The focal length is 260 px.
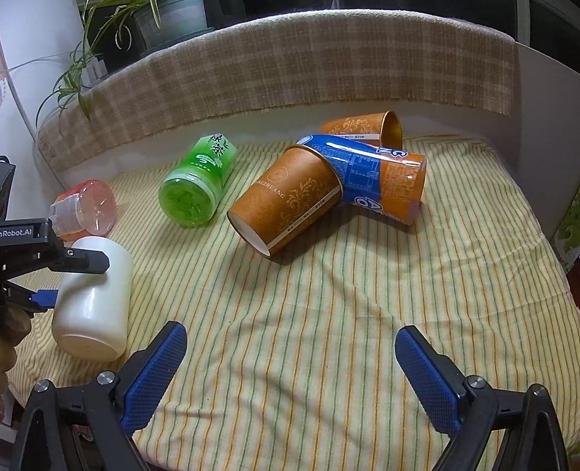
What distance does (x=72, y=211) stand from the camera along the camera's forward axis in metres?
0.255

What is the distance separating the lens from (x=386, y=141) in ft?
0.877

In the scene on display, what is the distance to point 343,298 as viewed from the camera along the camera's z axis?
0.626ft

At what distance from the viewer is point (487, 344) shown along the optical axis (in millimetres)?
136

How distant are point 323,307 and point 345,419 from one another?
0.278 feet

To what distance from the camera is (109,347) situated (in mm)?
155

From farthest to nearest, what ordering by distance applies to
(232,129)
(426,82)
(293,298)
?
(232,129) > (426,82) > (293,298)

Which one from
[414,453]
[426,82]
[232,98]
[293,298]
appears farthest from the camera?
[232,98]

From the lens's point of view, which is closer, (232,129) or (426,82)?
(426,82)

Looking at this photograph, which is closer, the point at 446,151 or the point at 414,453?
the point at 414,453

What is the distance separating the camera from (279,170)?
0.696 feet

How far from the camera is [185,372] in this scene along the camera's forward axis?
6.57 inches

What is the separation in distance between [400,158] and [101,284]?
0.268 meters

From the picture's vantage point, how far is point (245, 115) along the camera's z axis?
1.155 ft

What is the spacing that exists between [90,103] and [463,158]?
60.7cm

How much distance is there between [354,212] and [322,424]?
192 millimetres

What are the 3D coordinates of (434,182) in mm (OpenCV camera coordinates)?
(164, -62, 263)

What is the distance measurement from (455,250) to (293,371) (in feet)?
0.558

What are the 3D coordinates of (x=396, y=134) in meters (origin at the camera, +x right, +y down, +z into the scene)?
(0.126, -0.121, 0.277)

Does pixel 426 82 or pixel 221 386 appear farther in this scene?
pixel 426 82

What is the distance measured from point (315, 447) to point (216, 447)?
6.6 centimetres

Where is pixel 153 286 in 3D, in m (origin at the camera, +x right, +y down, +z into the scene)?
(-0.135, 0.049, 0.230)

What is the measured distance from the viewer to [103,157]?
42.6 cm
